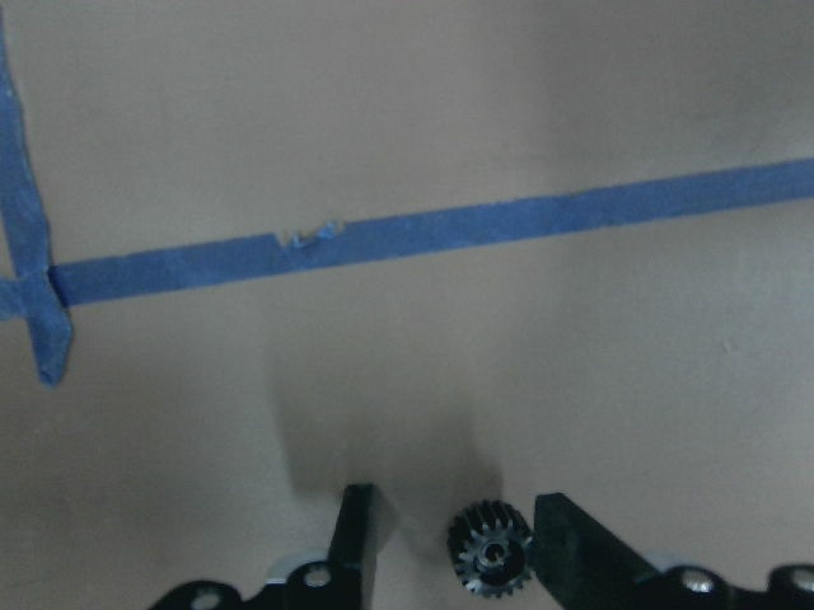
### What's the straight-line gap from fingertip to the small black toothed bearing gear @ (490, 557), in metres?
0.014 m

